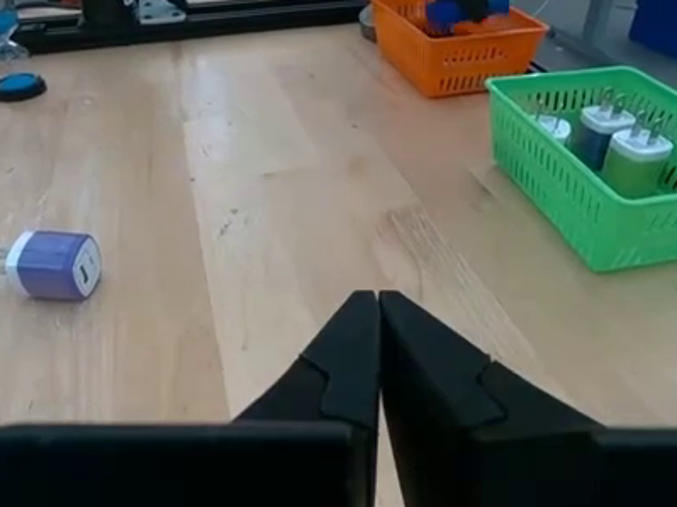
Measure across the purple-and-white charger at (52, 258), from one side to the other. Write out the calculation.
Actual size: about 3.5 cm
Edge pixels: (52, 231), (52, 299)
Size in the image = 299 - 231 = 68 px
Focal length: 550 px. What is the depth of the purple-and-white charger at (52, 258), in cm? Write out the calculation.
Distance = focal length * actual size / size in the image = 550 * 3.5 / 68 = 28.3 cm
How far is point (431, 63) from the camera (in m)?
0.45
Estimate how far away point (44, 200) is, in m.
0.36
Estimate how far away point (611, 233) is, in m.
0.27
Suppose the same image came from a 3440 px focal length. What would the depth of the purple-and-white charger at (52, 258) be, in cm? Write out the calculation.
Distance = focal length * actual size / size in the image = 3440 * 3.5 / 68 = 177.1 cm
